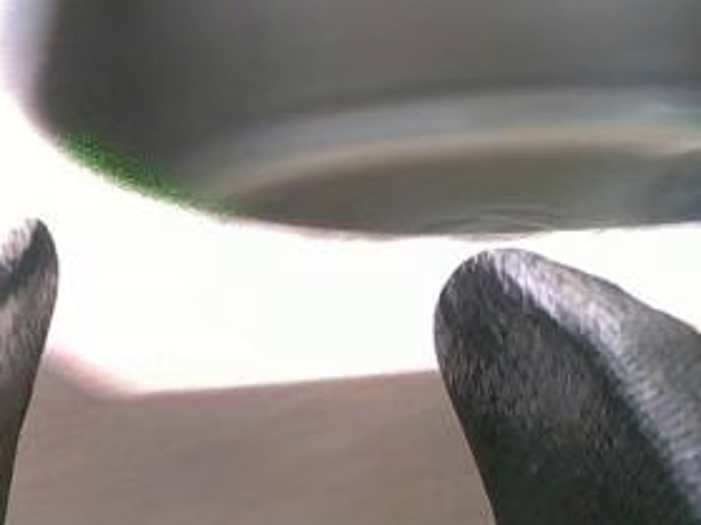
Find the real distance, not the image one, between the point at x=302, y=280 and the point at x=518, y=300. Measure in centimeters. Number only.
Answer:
6.1
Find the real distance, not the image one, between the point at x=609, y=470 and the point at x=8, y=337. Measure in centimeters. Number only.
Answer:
4.5
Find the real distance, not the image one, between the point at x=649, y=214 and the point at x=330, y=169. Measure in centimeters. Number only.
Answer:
18.1
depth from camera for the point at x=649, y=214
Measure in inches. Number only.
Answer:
20.7
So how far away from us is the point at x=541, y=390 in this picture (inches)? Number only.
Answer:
3.4
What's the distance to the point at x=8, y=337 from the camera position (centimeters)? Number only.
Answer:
7.8
